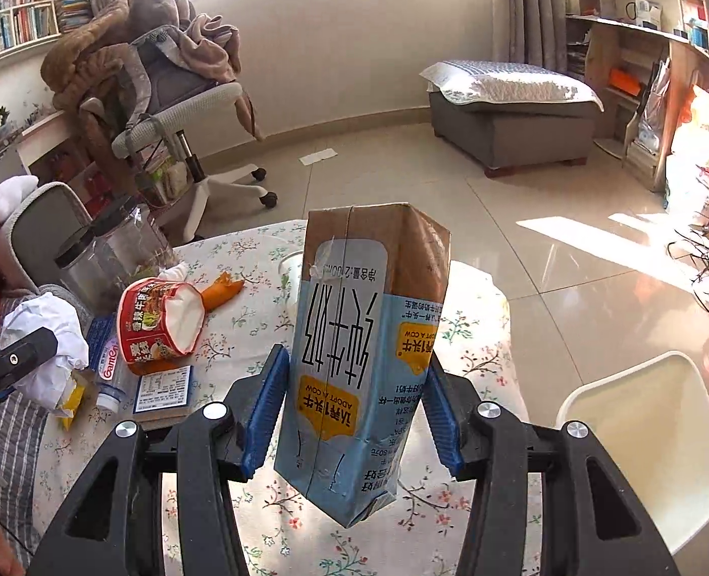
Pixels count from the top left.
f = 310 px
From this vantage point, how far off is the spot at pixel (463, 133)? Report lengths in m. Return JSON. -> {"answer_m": 1.061}
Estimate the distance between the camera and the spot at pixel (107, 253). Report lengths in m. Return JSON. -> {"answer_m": 0.387}
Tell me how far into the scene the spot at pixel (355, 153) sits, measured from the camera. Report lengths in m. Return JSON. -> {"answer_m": 1.360}
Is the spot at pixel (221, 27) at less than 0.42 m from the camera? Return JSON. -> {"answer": false}
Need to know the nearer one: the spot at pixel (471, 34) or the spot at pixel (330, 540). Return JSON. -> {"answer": "spot at pixel (330, 540)"}
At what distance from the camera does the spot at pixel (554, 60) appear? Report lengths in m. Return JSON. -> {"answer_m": 1.038}
